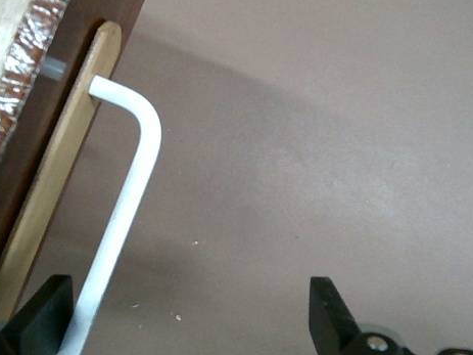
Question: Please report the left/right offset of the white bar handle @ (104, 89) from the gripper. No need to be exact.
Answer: From here, 3 centimeters left.

